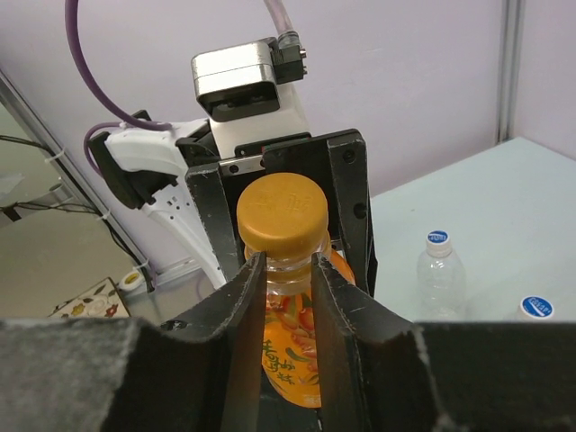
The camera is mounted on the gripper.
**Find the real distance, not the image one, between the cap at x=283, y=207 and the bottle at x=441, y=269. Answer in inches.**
15.1

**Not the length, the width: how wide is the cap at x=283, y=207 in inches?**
1.5

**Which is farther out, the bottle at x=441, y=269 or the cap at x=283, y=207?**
bottle

